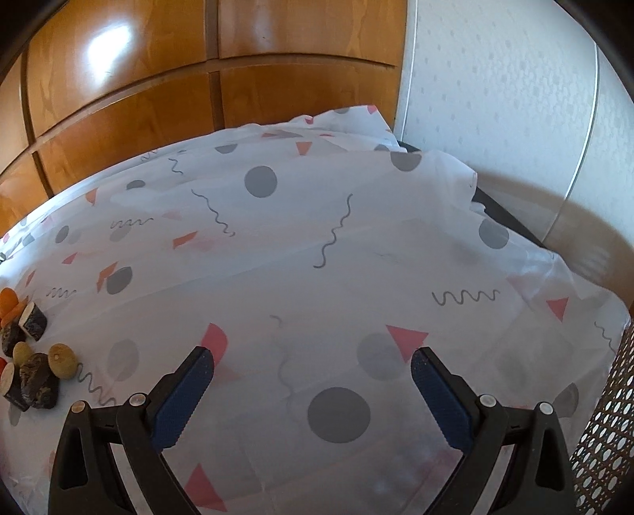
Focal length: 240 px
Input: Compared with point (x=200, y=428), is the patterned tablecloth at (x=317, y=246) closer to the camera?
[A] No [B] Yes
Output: A
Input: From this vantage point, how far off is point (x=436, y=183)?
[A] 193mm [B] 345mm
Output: A
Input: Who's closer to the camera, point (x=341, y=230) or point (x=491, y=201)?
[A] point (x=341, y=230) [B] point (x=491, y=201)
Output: A
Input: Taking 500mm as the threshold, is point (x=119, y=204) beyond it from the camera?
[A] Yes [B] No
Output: B
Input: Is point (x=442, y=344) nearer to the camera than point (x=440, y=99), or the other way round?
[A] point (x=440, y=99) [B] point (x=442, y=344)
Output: B
